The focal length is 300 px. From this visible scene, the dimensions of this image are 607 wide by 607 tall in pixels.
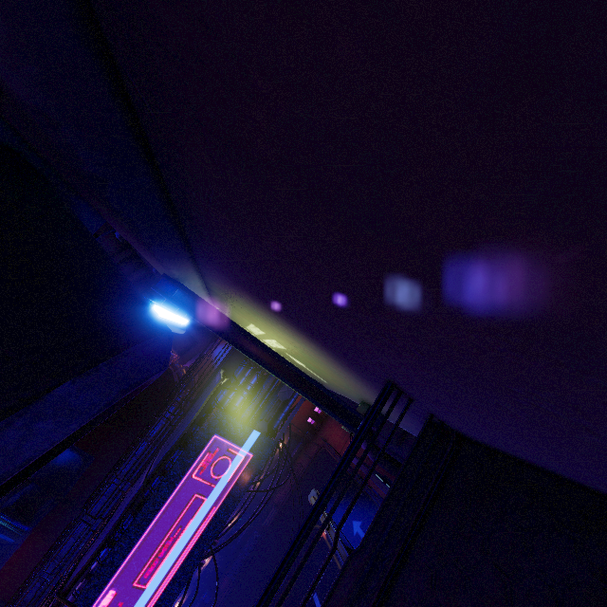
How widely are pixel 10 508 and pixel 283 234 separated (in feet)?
181

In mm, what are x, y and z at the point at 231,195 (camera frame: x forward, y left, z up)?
(1884, 444, 668)

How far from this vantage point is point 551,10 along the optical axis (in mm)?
492

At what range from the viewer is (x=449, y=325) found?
1605mm

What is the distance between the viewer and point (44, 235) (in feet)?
6.82

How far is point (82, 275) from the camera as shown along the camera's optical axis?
7.03 feet

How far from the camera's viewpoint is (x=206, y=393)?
39.7 ft

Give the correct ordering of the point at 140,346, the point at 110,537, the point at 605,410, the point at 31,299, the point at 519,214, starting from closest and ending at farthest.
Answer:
the point at 519,214 < the point at 605,410 < the point at 31,299 < the point at 140,346 < the point at 110,537

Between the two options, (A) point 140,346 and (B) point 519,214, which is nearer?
(B) point 519,214

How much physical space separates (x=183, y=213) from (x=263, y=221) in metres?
1.41

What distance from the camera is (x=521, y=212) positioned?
820 mm

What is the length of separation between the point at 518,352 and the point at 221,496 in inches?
708

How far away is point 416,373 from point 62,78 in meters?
3.02

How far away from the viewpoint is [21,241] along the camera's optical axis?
76.1 inches

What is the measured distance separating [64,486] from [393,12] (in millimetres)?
60189

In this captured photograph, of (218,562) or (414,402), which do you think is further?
(218,562)

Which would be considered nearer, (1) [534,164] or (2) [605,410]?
(1) [534,164]

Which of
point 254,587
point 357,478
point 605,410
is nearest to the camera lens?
point 605,410

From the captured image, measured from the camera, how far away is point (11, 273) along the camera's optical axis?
70.4 inches

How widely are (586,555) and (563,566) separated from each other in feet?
0.65

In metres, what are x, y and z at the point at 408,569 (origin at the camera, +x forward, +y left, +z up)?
(3.41, -1.18, -2.99)

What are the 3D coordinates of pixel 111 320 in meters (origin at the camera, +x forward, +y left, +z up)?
(2.10, 1.33, -0.11)

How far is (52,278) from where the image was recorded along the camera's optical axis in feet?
6.40
